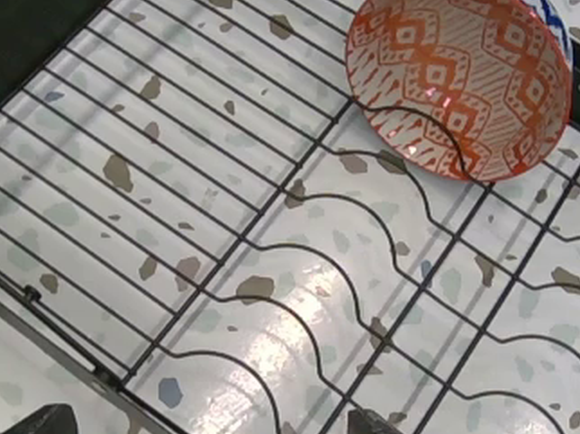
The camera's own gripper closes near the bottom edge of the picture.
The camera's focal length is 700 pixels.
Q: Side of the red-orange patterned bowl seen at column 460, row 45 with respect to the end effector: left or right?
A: It's right for the red-orange patterned bowl.
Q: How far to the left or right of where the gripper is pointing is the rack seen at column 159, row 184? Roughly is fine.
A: 40 mm left, approximately.
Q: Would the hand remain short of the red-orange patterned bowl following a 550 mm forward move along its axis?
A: No.
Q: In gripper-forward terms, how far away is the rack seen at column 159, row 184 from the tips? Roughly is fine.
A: 233 mm along the approach axis.
